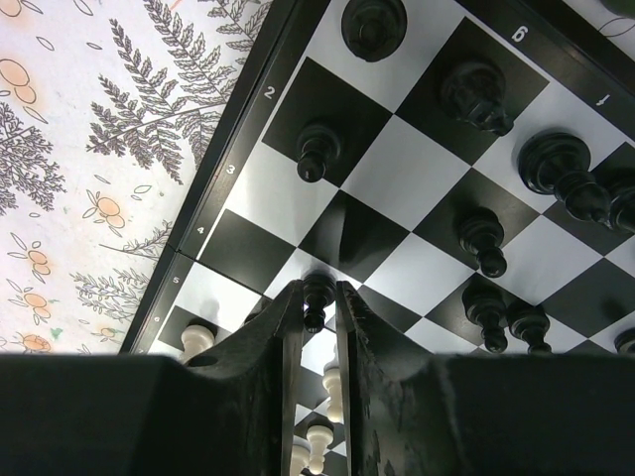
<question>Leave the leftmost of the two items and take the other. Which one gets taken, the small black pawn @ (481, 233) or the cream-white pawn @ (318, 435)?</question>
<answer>The small black pawn</answer>
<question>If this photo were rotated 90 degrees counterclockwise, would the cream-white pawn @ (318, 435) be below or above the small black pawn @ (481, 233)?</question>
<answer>Below</answer>
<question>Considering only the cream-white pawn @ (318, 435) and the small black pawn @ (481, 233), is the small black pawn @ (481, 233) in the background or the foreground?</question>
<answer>The foreground</answer>
